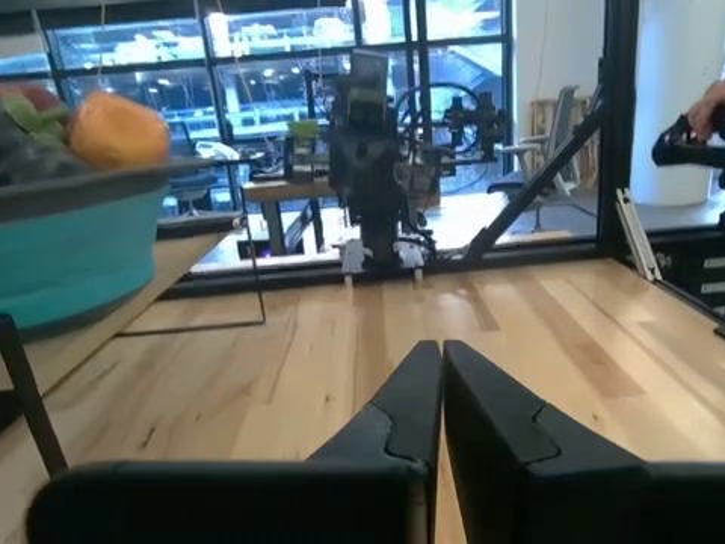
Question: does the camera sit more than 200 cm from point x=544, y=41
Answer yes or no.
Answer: yes

